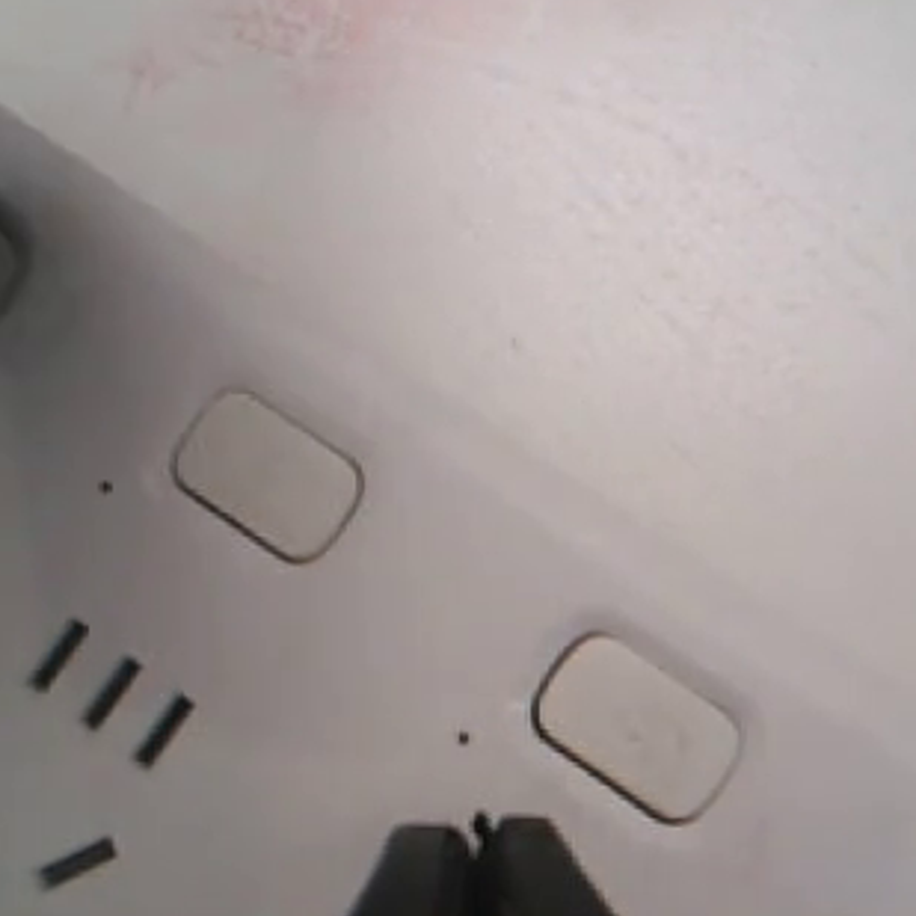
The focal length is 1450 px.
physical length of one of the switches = 0.02 m
